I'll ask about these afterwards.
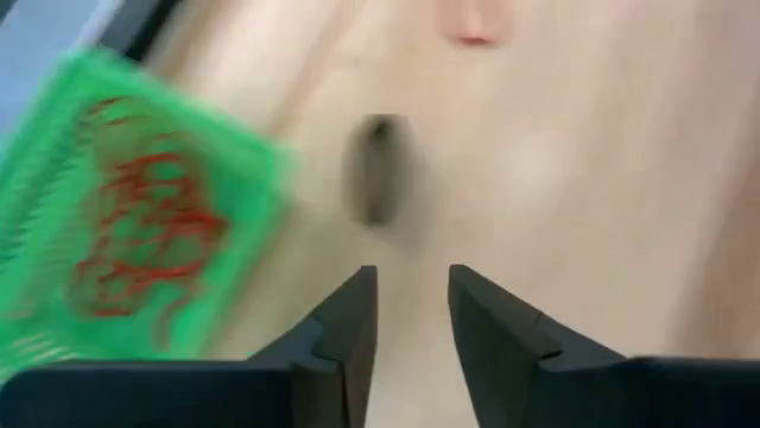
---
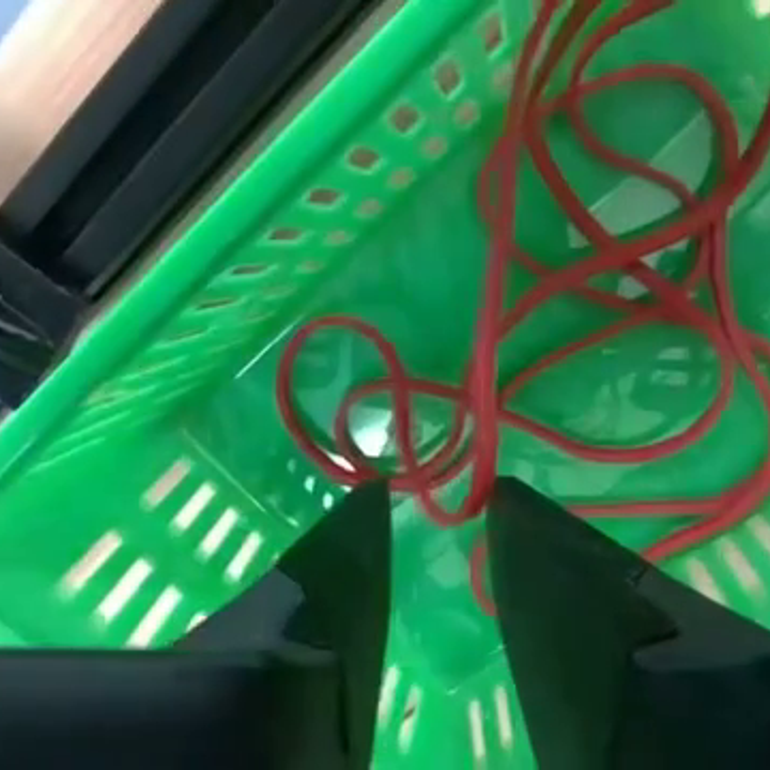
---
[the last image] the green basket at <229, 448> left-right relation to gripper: left
